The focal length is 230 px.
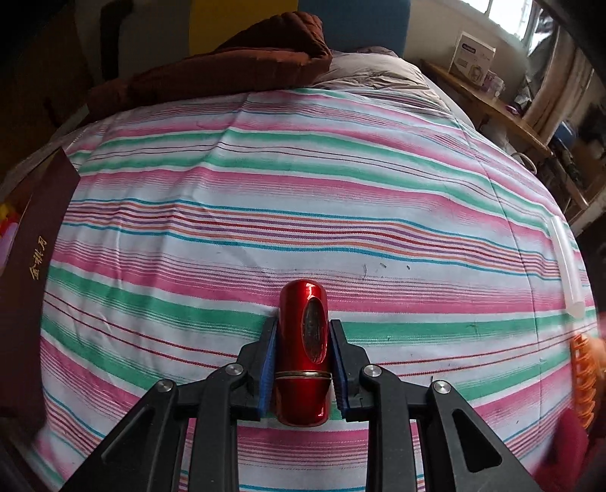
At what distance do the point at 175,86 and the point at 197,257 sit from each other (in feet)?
0.986

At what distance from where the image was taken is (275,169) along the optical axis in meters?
0.185

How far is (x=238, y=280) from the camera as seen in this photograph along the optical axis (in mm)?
138

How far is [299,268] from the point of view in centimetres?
14.4

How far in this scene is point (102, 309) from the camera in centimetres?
11.6

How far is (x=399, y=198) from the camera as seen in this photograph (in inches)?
7.10

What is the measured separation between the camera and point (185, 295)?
0.426ft

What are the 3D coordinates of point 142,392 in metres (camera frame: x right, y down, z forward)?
(-0.093, 0.075, 0.097)

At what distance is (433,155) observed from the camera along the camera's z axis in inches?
8.63

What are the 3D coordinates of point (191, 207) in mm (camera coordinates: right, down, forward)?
(-84, -44, 160)

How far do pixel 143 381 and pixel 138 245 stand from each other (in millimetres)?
97

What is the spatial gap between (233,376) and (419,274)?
136 mm

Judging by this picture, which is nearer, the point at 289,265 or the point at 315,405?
the point at 315,405

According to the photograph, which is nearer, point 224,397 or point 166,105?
point 224,397

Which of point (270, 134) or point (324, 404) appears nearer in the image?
point (324, 404)

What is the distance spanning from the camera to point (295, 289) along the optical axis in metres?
0.114

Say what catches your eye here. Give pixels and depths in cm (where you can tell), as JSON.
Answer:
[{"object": "glossy red cylinder", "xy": [303, 352], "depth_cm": 9.8}, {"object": "dark red book", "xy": [27, 257]}, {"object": "clear tube", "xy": [566, 265]}]

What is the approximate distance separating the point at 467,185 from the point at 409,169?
0.267ft
